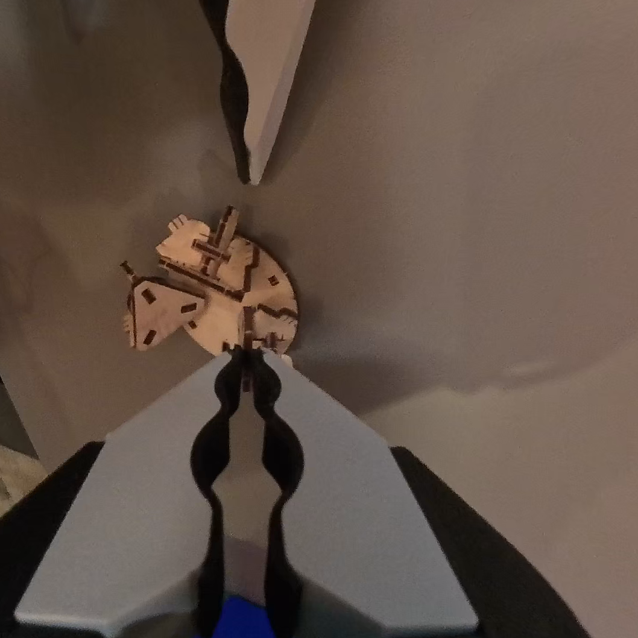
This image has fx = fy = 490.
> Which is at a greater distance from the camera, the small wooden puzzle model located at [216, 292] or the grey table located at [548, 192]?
The small wooden puzzle model, by depth.
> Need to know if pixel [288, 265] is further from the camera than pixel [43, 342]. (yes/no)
no
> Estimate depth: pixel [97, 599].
57 mm from the camera.
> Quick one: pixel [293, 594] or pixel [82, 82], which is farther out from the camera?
That would be pixel [82, 82].
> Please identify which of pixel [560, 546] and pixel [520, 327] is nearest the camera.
Pixel [520, 327].
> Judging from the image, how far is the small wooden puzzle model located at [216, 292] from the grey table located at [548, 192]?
Straight line: 99 mm.
